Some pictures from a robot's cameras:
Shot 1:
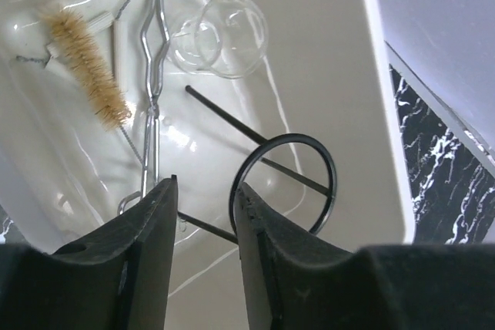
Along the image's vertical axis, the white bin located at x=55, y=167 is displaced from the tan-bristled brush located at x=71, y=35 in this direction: down.
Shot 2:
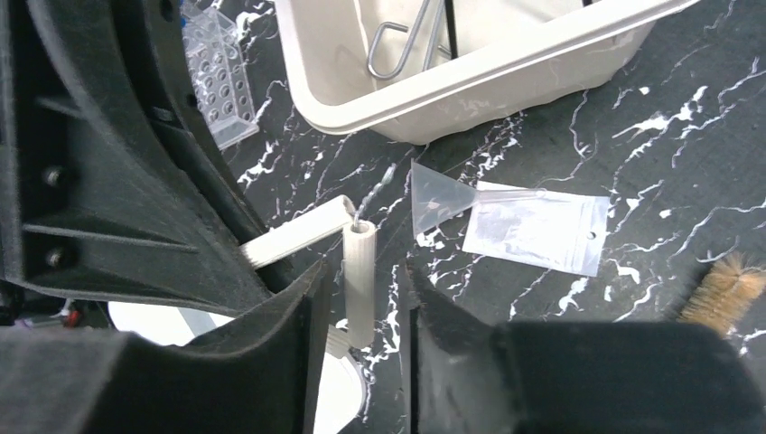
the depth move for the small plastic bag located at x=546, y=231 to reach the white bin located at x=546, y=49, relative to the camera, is closer
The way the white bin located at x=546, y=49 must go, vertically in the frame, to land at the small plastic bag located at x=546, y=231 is down.
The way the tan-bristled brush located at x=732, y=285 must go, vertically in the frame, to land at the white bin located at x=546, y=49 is up.
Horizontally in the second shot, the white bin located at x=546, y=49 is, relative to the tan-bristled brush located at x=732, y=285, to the left.
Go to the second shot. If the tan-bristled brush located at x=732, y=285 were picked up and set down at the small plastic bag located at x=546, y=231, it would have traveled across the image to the left.
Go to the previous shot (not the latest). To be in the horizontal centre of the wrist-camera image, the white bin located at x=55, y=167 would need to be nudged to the right.
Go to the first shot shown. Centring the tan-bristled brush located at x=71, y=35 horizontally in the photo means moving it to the right.
